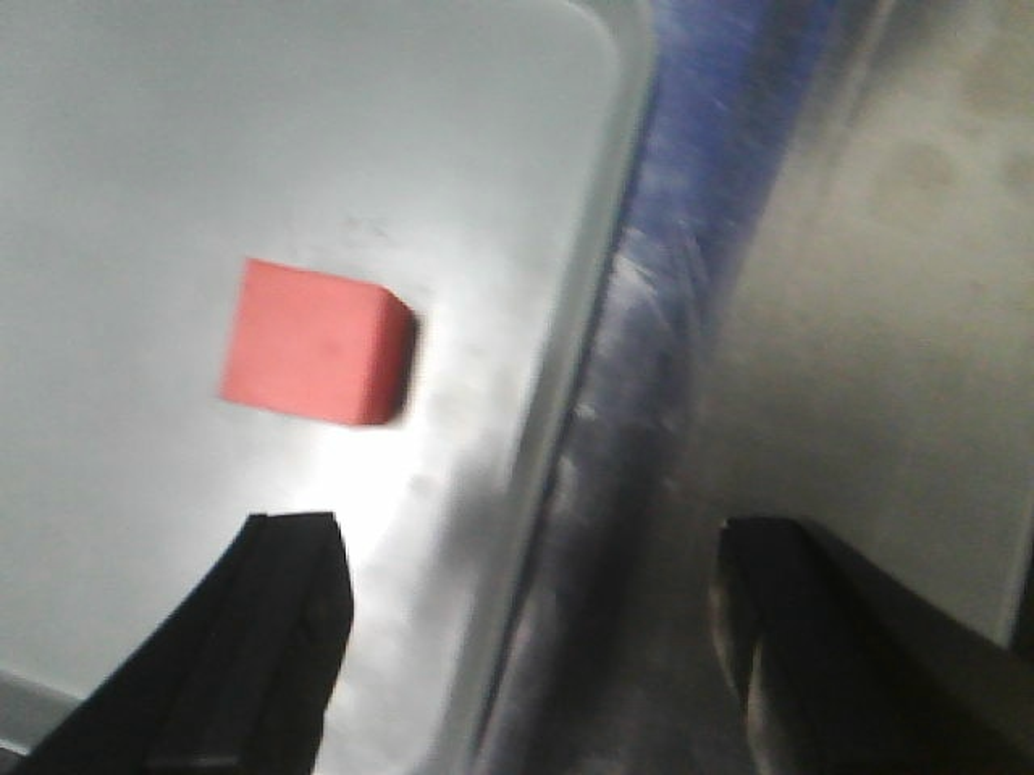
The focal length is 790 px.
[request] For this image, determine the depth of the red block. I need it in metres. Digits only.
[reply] 0.184
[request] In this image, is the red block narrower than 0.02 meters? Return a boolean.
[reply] false
